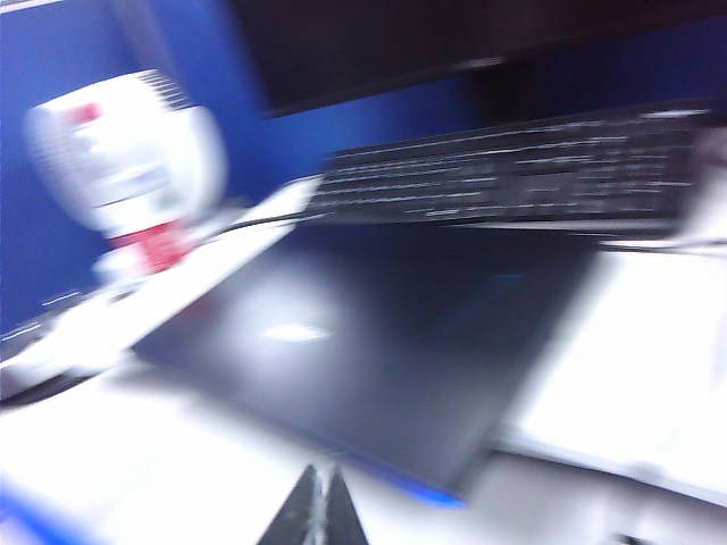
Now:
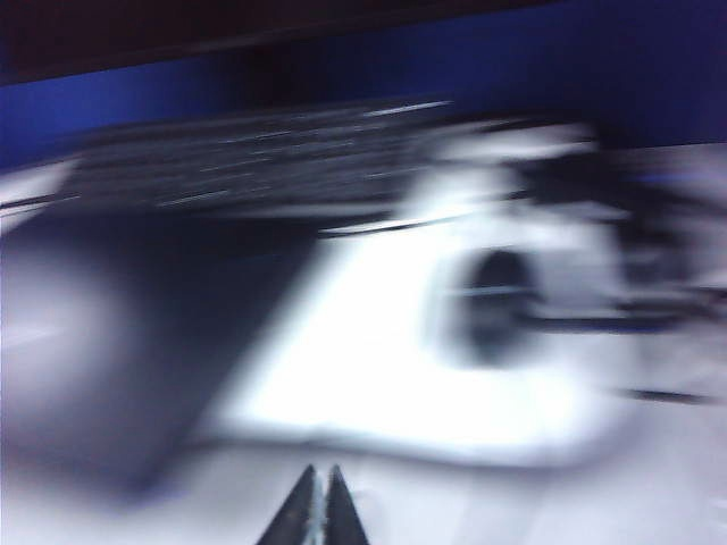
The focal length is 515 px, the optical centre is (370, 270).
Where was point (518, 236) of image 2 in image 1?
out of view
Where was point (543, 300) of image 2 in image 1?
out of view
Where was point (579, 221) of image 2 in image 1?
out of view
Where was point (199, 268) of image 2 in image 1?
[463, 280]
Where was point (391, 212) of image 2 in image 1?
[672, 227]
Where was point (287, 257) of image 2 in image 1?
[556, 273]
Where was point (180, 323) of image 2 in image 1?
[451, 332]
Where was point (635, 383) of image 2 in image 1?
out of view
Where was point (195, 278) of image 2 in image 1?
[461, 290]
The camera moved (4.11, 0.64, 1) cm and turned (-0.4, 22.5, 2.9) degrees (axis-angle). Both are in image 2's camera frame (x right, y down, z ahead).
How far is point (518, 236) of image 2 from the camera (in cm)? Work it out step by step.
Match in image 1: out of view, so can't triangulate
Depth ≈ 39.8 cm
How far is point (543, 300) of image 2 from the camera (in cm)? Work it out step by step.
Match in image 1: out of view, so can't triangulate
Depth ≈ 32.4 cm
